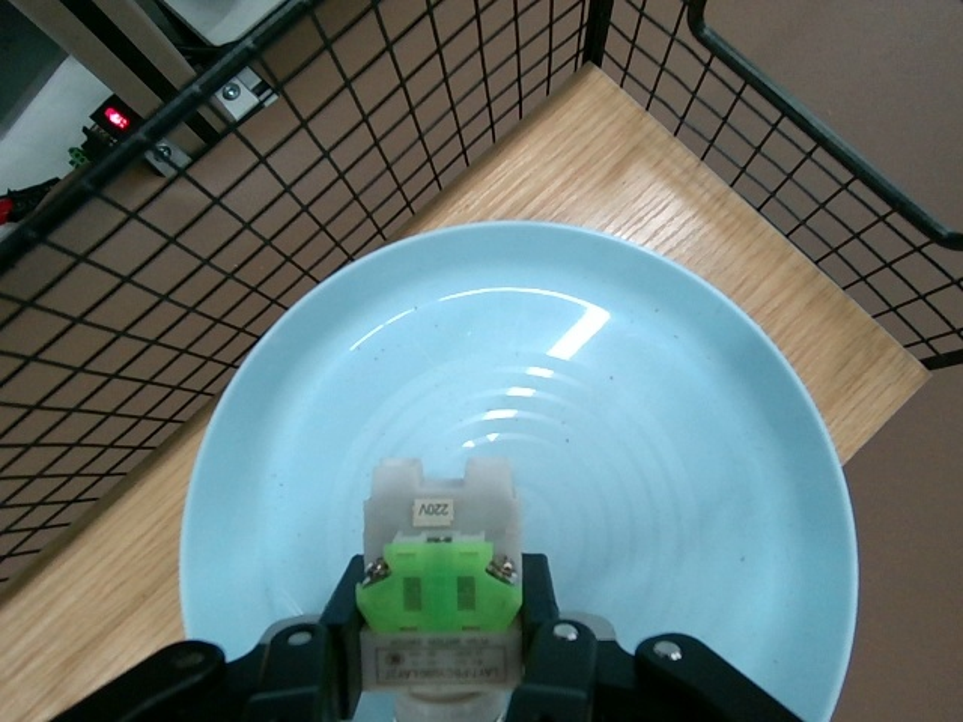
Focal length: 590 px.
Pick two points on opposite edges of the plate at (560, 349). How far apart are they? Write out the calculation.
Real size ~ 18.0 cm
Edge pixels: (211, 422), (846, 490)
Size in the image = sqrt((846 - 211)**2 + (490 - 422)**2) = 639 px
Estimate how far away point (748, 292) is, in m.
0.189
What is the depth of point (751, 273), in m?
0.189
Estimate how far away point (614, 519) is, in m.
0.178
